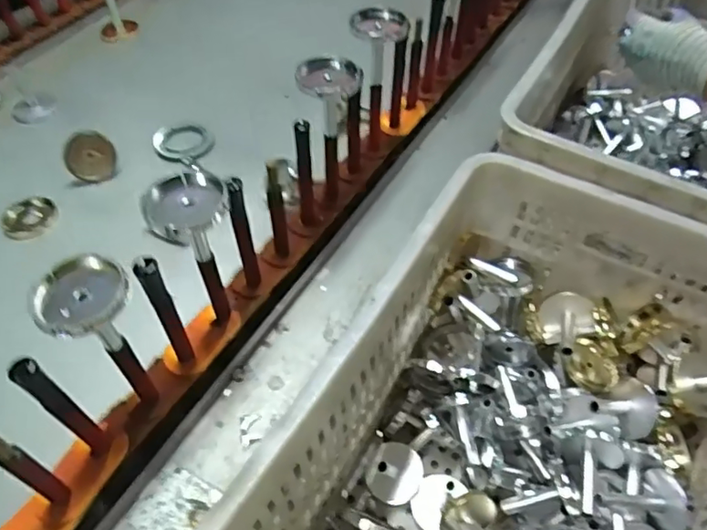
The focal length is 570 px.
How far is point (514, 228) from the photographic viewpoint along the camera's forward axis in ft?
2.09

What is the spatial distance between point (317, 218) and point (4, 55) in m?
0.65

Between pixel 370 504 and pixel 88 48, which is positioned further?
pixel 88 48

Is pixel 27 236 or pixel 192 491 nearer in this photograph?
pixel 192 491

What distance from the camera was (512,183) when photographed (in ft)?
1.96

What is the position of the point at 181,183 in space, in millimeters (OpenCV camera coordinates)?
(-142, -67, 473)

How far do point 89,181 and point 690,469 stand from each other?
30.31 inches

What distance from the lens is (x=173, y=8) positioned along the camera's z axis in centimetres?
105.2

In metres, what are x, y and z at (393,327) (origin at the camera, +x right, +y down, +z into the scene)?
(0.037, 0.058, 0.528)

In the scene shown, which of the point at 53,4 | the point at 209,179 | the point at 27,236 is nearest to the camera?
the point at 209,179

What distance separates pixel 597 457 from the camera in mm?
579

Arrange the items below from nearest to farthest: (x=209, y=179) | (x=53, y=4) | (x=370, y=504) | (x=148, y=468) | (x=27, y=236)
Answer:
1. (x=209, y=179)
2. (x=148, y=468)
3. (x=370, y=504)
4. (x=27, y=236)
5. (x=53, y=4)

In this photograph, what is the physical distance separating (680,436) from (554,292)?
0.635ft

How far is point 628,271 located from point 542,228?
0.10 metres

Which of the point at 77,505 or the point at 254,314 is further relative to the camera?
the point at 254,314

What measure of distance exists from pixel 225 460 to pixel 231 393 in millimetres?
66

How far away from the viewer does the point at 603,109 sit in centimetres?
97.8

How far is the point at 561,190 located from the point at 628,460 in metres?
0.28

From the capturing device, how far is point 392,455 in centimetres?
65.0

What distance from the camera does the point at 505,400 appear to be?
0.63 meters

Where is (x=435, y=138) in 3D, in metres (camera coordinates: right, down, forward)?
(0.113, -0.175, 0.792)

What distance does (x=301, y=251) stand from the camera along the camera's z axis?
0.64m

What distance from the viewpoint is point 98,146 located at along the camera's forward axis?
2.436ft
